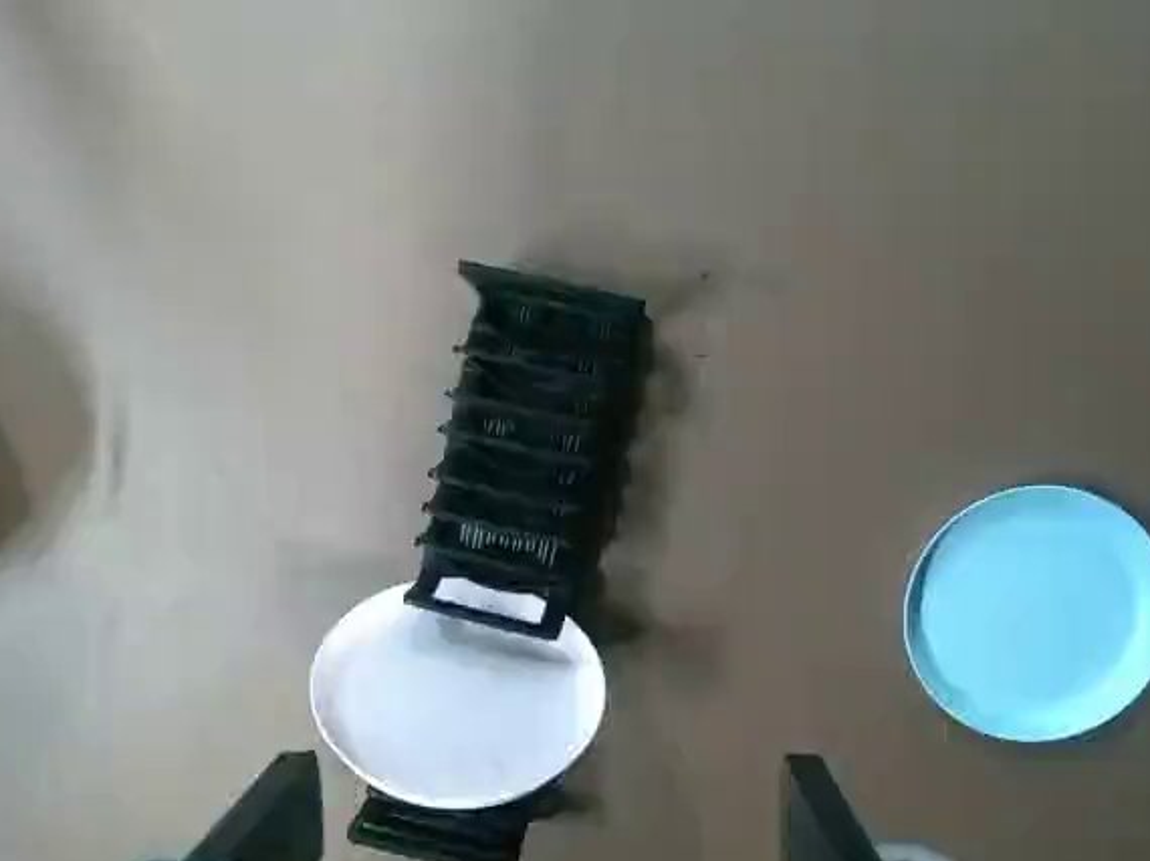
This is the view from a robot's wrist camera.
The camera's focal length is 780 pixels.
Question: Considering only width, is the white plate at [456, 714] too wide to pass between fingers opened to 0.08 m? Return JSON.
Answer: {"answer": true}

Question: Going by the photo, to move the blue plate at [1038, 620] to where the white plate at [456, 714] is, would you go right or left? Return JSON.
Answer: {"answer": "left"}

